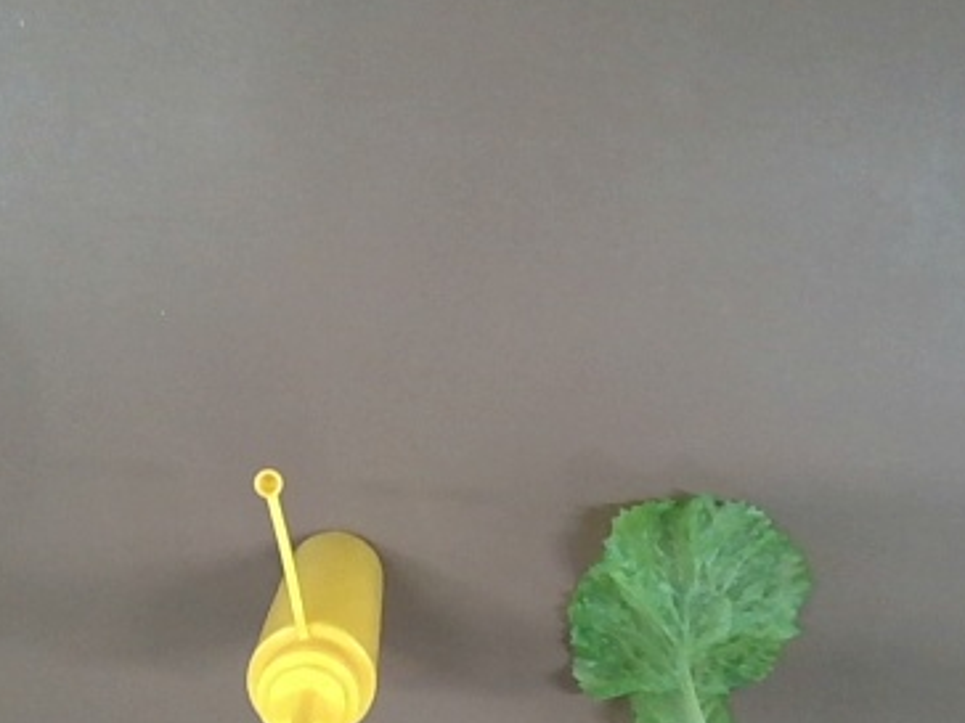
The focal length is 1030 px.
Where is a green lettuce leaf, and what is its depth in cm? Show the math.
Pixel: (682, 615)
Edges: (570, 626), (763, 675)
Size in the image = sqrt((763 - 570)**2 + (675 - 626)**2) = 199 px
Real size ~ 10.2 cm
Depth = focal length * real size / size in the image = 1030 * 10.2 / 199 = 52.8 cm
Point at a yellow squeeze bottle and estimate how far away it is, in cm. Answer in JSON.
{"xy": [316, 655], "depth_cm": 37.0}
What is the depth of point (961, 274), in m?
0.486
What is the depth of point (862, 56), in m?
0.466
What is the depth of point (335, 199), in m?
0.477
